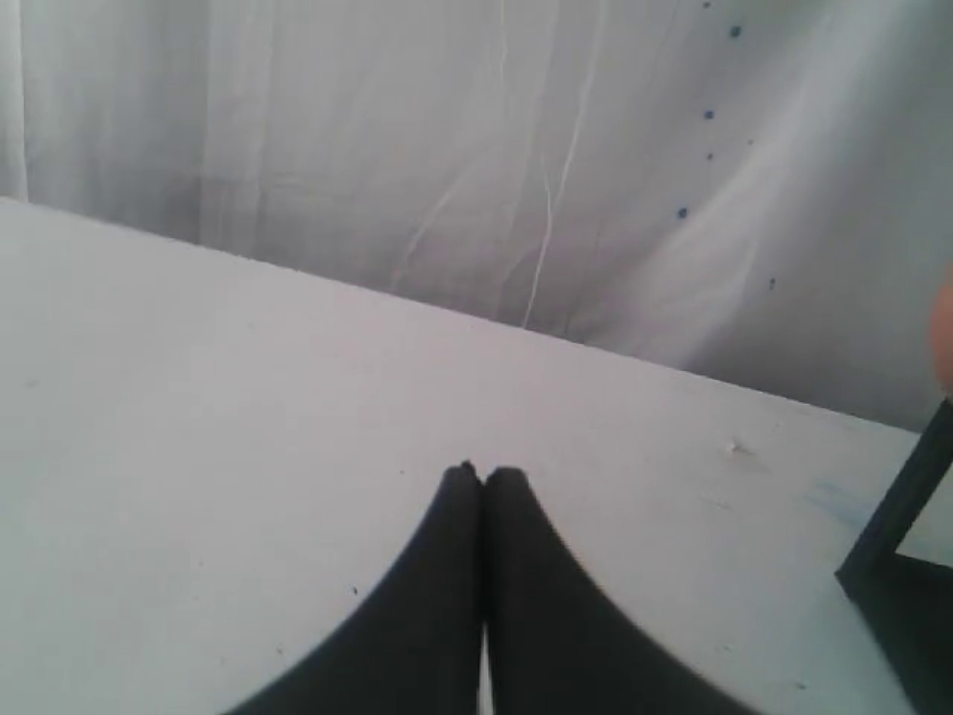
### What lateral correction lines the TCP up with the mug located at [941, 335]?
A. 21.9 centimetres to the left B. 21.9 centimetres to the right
B.

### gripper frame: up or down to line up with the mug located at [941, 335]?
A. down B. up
A.

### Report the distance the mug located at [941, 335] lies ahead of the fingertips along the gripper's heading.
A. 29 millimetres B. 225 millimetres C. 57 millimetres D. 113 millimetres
B.

